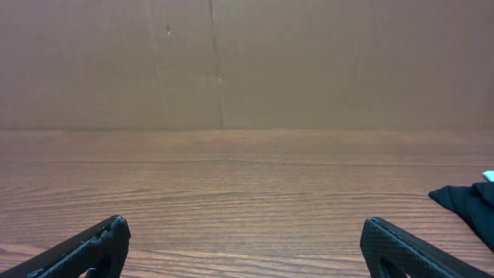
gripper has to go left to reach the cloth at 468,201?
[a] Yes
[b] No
[b] No

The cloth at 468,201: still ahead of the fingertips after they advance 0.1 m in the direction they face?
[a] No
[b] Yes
[b] Yes

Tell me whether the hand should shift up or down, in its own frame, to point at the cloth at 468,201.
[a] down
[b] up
[a] down

